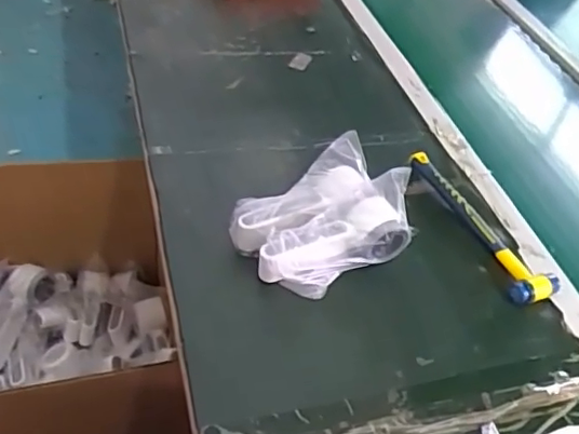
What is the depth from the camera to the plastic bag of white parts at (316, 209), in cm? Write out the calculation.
Edge pixels: (258, 266), (411, 169)
Physical span parallel to the image plane ≈ 19.9 cm
Span in the image = √((411 - 258)² + (266 - 169)²) = 181 px
Focal length ≈ 610 px
Distance from the camera = focal length × physical span / span in the image = 610 × 19.9 / 181 = 67.1 cm
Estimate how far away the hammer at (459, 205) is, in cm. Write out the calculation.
Edge pixels: (409, 158), (553, 295)
Physical span parallel to the image plane ≈ 23.8 cm
Span in the image = √((553 - 409)² + (295 - 158)²) = 199 px
Distance from the camera = focal length × physical span / span in the image = 610 × 23.8 / 199 = 73.0 cm
